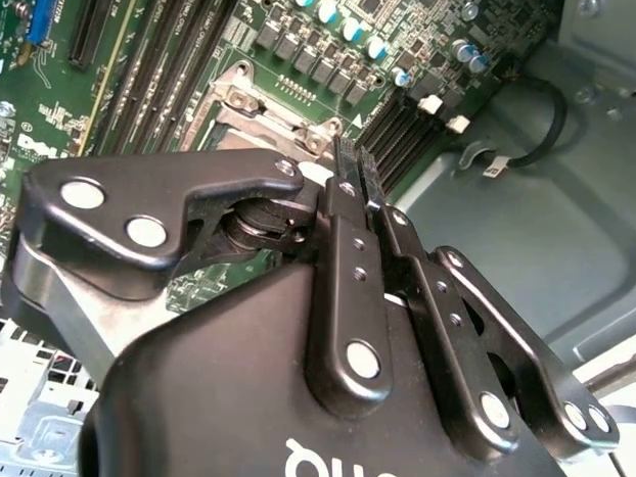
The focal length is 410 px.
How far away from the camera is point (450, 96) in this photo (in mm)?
211

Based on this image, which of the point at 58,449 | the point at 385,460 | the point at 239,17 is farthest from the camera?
the point at 58,449

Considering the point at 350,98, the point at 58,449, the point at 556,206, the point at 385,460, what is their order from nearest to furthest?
the point at 385,460
the point at 556,206
the point at 350,98
the point at 58,449

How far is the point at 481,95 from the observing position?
0.222 metres

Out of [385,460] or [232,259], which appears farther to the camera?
[232,259]

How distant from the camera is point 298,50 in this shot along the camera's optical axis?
19.9cm

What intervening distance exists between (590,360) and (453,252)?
0.168ft

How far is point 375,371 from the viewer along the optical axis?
6.7 cm

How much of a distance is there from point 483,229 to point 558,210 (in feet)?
0.126

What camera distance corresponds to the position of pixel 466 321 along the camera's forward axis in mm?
92

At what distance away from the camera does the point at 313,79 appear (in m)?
0.209

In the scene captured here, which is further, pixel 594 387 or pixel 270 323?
pixel 594 387

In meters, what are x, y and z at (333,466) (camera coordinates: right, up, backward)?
(0.002, -0.032, -0.057)

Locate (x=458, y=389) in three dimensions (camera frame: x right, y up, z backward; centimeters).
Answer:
(2.5, -2.7, -7.3)

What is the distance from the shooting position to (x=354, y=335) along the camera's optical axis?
0.231 ft

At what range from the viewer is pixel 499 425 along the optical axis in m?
0.069

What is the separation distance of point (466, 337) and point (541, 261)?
9.7 cm

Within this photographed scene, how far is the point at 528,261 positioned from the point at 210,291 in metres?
0.219

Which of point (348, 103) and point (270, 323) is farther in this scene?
point (348, 103)

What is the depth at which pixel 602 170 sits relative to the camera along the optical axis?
6.01 inches

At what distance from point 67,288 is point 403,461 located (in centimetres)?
6.2

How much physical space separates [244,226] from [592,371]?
0.112 metres

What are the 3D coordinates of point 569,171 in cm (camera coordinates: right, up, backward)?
(10.4, 2.8, -16.6)
